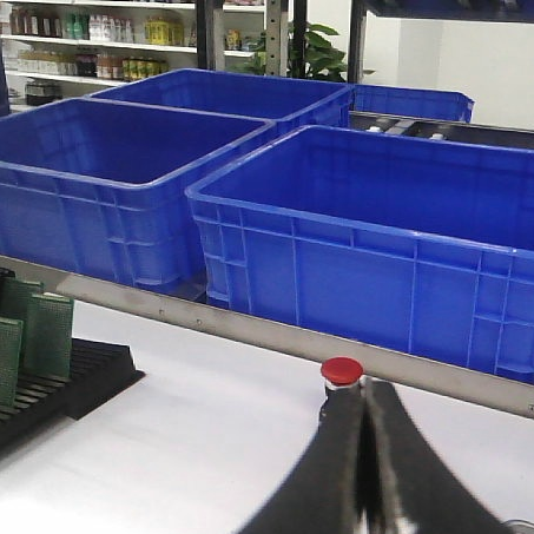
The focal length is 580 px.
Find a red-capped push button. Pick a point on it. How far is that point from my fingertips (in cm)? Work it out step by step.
Where the fingertips would meet: at (368, 428), depth ≈ 11.7 cm
Red-capped push button: at (342, 371), depth ≈ 51.9 cm
Ahead = object depth − fingertip depth = 51.9 − 11.7 = 40.2 cm
Right of the fingertips ≈ -1.3 cm
Down from the fingertips ≈ 6.0 cm
Straight-line distance = √(ahead² + right² + down²) = √(40.2² + (-1.3)² + 6.0²) = 40.7 cm
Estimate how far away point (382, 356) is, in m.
0.65
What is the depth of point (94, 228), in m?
0.74
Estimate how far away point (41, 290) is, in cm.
62.0
